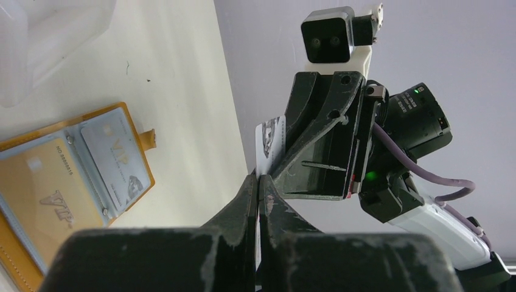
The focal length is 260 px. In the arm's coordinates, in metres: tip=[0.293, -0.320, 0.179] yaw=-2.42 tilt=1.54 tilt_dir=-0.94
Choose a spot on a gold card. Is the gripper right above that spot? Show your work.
Gold card: at (44, 190)
Spot straight below the gripper: (44, 210)
Offset right in the image: about -0.007 m
Offset up in the image: about 0.013 m
Image right, in the arm's axes = (cos(yaw), sin(yaw)) = (cos(-2.42), sin(-2.42)) = (-0.751, -0.661)
Image up, in the arm's axes = (-sin(yaw), cos(yaw)) = (0.661, -0.751)
Move = offset right * image right + offset up * image up = -0.007 * (-0.751, -0.661) + 0.013 * (0.661, -0.751) = (0.014, -0.005) m
Target = tip + move = (0.293, -0.320) + (0.014, -0.005) = (0.307, -0.325) m
Length of the move = sqrt(0.014^2 + (-0.005)^2) = 0.015 m
Lined up (within 0.02 m)? 0.015 < 0.02, so yes
